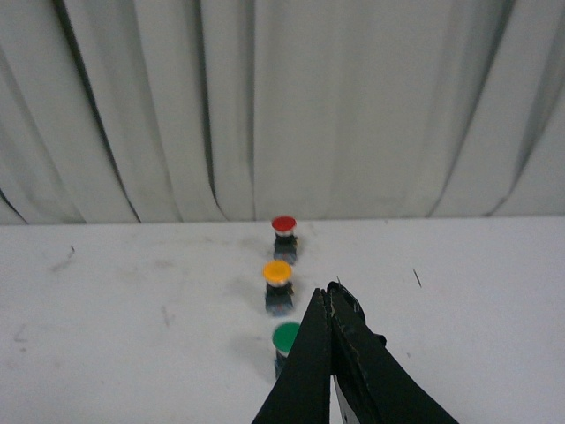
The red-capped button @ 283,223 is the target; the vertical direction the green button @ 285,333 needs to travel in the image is up.
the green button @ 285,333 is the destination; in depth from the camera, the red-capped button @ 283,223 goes closer
